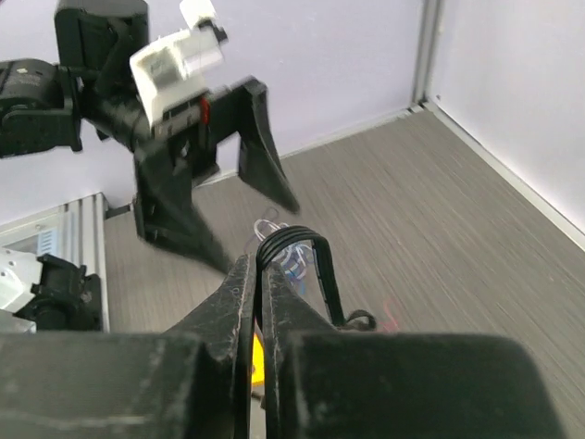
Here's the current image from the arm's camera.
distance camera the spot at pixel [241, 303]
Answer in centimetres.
10 centimetres

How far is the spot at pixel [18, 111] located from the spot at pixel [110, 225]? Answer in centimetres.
48 centimetres

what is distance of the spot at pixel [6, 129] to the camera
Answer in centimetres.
31 centimetres

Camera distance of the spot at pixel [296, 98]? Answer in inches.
32 inches

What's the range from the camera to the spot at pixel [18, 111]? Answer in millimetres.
304 millimetres

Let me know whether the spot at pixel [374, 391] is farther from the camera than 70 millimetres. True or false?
false

